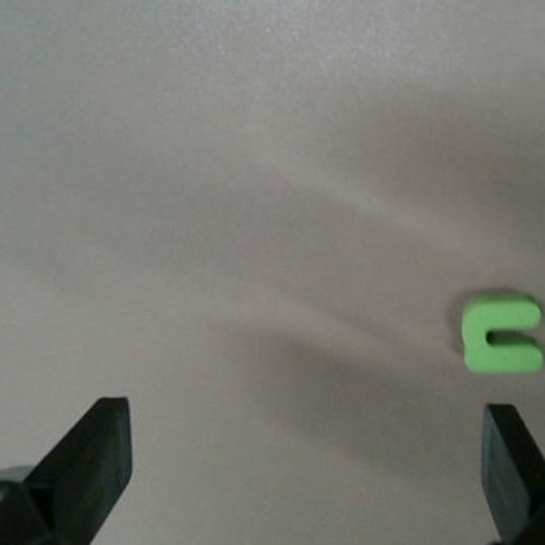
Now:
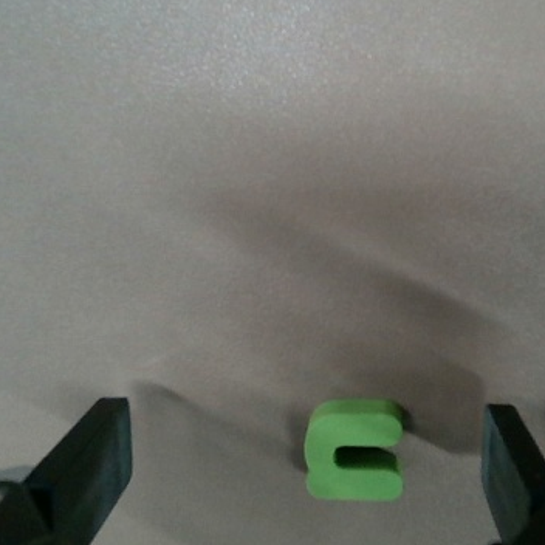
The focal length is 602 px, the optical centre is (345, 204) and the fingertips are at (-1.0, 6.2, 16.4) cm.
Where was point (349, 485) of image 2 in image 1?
[499, 360]
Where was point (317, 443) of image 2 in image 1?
[471, 327]
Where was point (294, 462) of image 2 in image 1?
[453, 346]
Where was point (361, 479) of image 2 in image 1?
[509, 355]
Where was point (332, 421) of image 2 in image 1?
[482, 310]
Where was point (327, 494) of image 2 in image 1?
[483, 368]
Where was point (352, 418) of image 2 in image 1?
[498, 307]
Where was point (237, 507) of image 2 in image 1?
[410, 383]
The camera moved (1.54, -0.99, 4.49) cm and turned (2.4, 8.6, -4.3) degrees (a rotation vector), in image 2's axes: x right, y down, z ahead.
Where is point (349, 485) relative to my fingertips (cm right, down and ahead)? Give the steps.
Match in image 1: (499, 360)
Lens distortion: small
Corrected for the turn = (499, 360) rotated by (-2.4, -8.6, 4.3) degrees = (394, 391)
Disparity in y = 391 - 485 = -94 px
Pixels from centre = 391 - 204 = 187 px
Depth = (focal length * move down - pixels from centre * move ahead) / disparity = (602 * (-0.99) - 187 * 4.49) / (-94) = (-595.98 - 839.63) / (-94) = -1435.61 / (-94) = 15.3 cm
Right of the camera = (x - centre x) * depth / focal length = (349 - 345) * 15.3 / 602 = 0.1 cm
Down from the camera = (y - centre y) * depth / focal length = (485 - 204) * 15.3 / 602 = 7.1 cm
From the fingertips = (right, down, depth) - fingertips = (0.1, 7.1, 15.3) - (-1.0, 6.2, 16.4) = (1.1, 0.9, -1.1) cm
Would the fingertips close on that exact spot? yes
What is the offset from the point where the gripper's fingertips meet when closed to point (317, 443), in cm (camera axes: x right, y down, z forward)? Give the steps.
Match in image 1: (471, 327)
Lens distortion: small
Corrected for the turn = (471, 327) rotated by (-2.4, -8.6, 4.3) degrees = (369, 357)
Disparity in y = 357 - 443 = -86 px
Pixels from centre = 357 - 204 = 153 px
Depth = (focal length * move down - pixels from centre * move ahead) / disparity = (602 * (-0.99) - 153 * 4.49) / (-86) = (-595.98 - 686.97) / (-86) = -1282.95 / (-86) = 14.9 cm
Right of the camera = (x - centre x) * depth / focal length = (317 - 345) * 14.9 / 602 = -0.7 cm
Down from the camera = (y - centre y) * depth / focal length = (443 - 204) * 14.9 / 602 = 5.9 cm
From the fingertips = (right, down, depth) - fingertips = (-0.7, 5.9, 14.9) - (-1.0, 6.2, 16.4) = (0.3, -0.3, -1.5) cm
Would the fingertips close on that exact spot? yes
